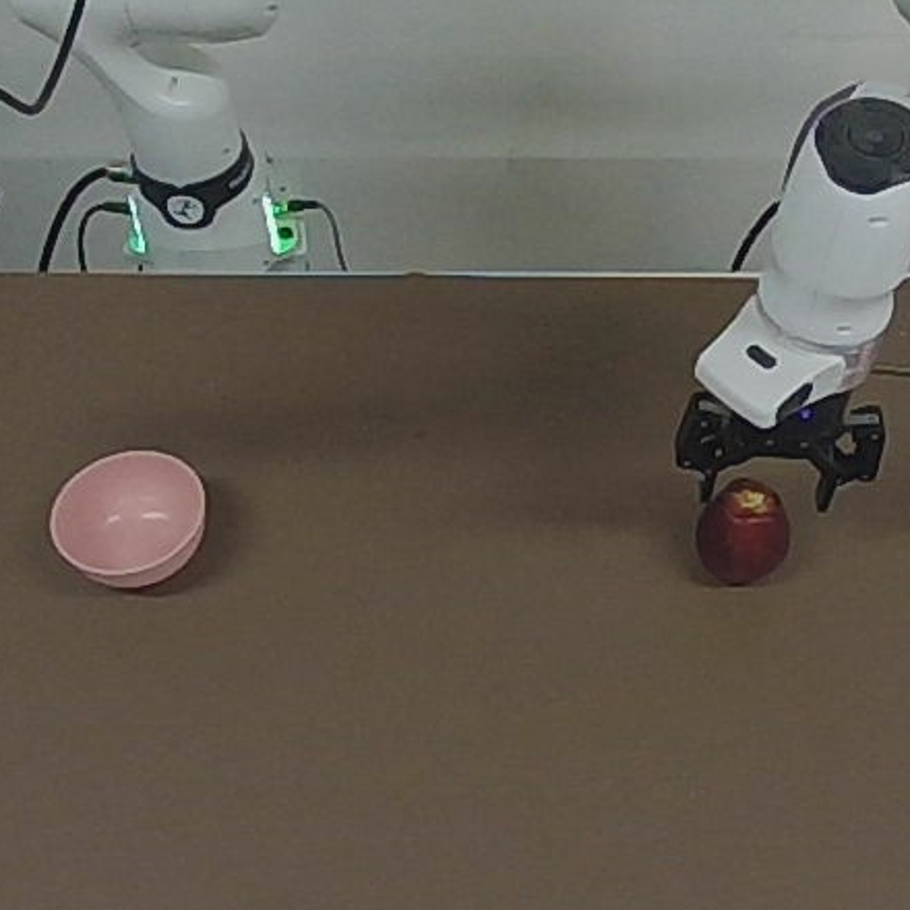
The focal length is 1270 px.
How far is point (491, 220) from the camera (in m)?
2.023
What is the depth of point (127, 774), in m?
0.931
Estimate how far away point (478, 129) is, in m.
1.870
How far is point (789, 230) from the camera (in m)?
0.761
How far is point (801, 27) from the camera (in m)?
1.747
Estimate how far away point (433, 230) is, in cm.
203.3
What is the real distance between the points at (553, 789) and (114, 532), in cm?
42.5
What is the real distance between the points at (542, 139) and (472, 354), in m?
0.819
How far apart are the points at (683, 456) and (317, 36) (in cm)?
109.3
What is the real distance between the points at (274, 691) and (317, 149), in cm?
116.0
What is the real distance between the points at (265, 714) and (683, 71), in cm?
121.6
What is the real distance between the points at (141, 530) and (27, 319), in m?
0.290
